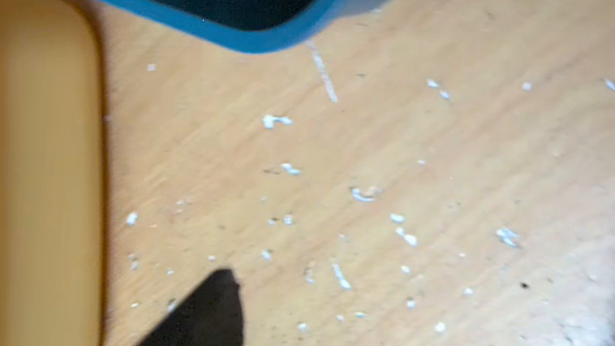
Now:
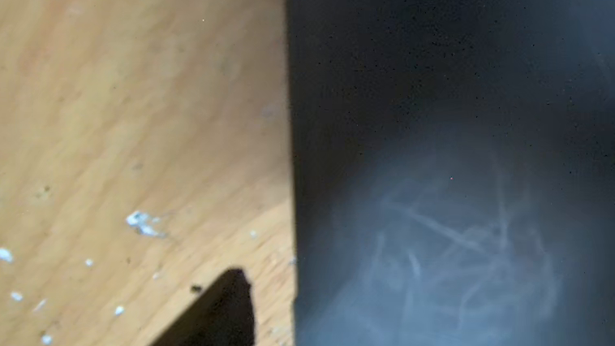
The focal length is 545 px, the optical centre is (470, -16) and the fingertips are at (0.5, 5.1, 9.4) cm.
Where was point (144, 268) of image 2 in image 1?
[495, 265]
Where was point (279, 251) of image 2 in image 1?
[586, 270]
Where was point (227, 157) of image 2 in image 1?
[572, 205]
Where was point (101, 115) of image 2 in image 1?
[507, 168]
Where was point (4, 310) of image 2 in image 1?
[392, 277]
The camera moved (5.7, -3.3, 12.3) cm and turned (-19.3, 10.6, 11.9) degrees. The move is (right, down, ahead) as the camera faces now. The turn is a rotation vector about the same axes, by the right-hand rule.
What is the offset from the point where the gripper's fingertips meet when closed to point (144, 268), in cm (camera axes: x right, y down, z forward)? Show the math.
In image 1: (495, 265)
Lens distortion: small
Corrected for the turn = (495, 265) rotated by (19.3, -10.6, -11.9) degrees = (430, 61)
Parallax in x = 430 - 144 = 286 px
Pixels from centre = 430 - 470 = -40 px
Depth = (focal length * move right - pixels from centre * move ahead) / parallax = (545 * 5.7 - (-40) * 12.3) / 286 = (3106.5 - (-492)) / 286 = 3598.5 / 286 = 12.6 cm
Right of the camera ≈ -7.6 cm
Down from the camera ≈ 6.1 cm
Offset = (right, down, depth) - fingertips = (-7.6, 6.1, 12.6) - (0.5, 5.1, 9.4) = (-8.1, 1.0, 3.2) cm
If I closed now, would that point be between the fingertips? no
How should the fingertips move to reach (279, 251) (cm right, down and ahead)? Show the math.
In image 1: (586, 270)
Lens distortion: small
Corrected for the turn = (586, 270) rotated by (19.3, -10.6, -11.9) degrees = (509, 45)
Parallax in x = 509 - 279 = 230 px
Pixels from centre = 509 - 470 = 39 px
Depth = (focal length * move right - pixels from centre * move ahead) / parallax = (545 * 5.7 - 39 * 12.3) / 230 = (3106.5 - 479.7) / 230 = 2626.8 / 230 = 11.4 cm
Right of the camera ≈ -4.0 cm
Down from the camera ≈ 5.2 cm
Offset = (right, down, depth) - fingertips = (-4.0, 5.2, 11.4) - (0.5, 5.1, 9.4) = (-4.5, 0.1, 2.0) cm
If I closed now, would that point be between the fingertips? no
